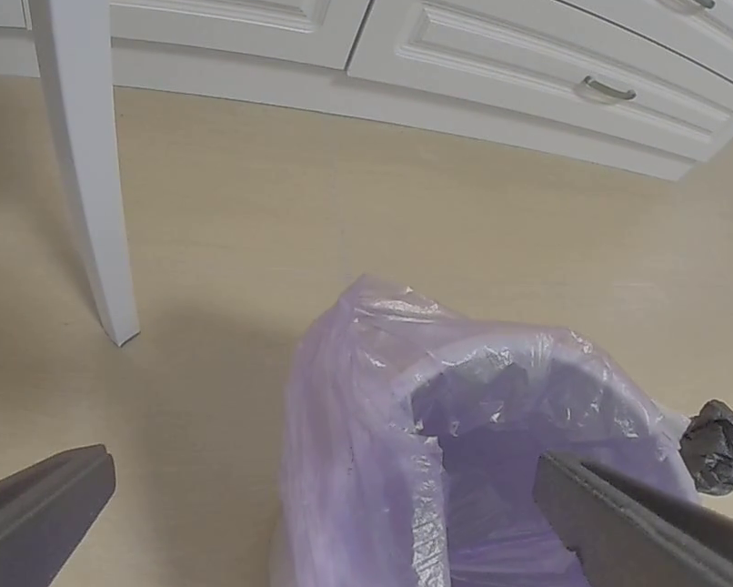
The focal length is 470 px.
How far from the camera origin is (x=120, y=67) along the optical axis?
1.667ft

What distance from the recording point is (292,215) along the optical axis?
1.762 ft

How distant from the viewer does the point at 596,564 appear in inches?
3.06

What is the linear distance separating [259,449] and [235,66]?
45.1cm

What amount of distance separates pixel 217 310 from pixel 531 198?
1.652 ft

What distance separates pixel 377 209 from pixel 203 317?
259 mm

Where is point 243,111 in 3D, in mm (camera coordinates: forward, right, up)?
(587, -165, 243)

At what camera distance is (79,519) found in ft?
0.26

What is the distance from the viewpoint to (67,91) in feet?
0.53

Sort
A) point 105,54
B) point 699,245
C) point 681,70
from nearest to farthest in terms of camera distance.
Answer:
point 105,54, point 681,70, point 699,245

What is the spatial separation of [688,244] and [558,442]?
0.78 meters

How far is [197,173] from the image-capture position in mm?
517

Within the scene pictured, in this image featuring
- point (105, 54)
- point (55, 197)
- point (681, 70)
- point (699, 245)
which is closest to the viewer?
point (105, 54)

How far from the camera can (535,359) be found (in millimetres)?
237

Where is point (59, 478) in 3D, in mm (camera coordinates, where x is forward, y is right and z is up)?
(75, -56, -36)

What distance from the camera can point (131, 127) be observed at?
20.16 inches

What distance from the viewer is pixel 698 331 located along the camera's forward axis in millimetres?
709

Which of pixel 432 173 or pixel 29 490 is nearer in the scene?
pixel 29 490

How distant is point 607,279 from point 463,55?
393 millimetres

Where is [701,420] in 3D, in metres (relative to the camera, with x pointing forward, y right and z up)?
(0.435, 0.348, -0.140)

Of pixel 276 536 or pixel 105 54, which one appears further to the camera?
pixel 276 536

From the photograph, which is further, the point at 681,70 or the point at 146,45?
the point at 681,70

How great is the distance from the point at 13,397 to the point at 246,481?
0.711 feet
